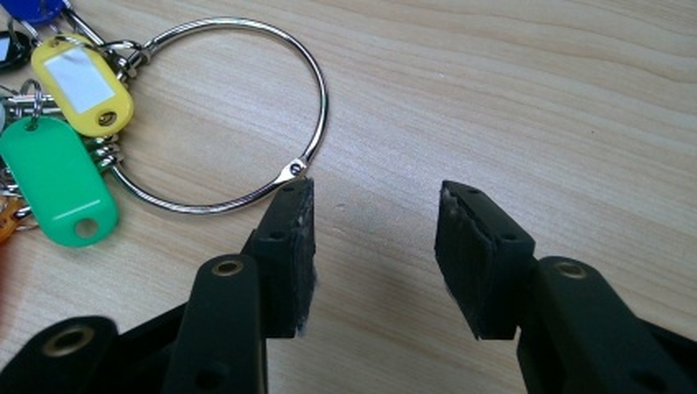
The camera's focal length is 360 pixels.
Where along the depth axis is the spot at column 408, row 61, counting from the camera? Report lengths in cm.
~15.3 centimetres
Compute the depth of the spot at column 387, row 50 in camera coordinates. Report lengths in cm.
~15.4 centimetres
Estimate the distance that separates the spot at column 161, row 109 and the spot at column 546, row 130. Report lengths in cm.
~15.6 centimetres
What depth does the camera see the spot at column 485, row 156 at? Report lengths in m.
~0.143 metres
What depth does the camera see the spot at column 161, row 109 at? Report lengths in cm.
~14.1 centimetres
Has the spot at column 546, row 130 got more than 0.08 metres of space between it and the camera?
Yes
